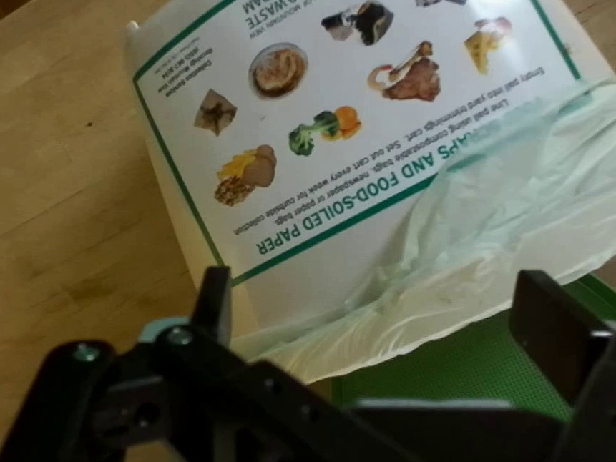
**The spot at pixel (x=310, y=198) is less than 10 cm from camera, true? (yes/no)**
No.

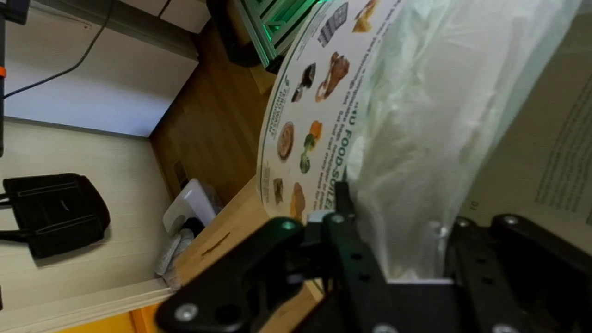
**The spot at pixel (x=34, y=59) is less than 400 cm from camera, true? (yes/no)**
Yes.

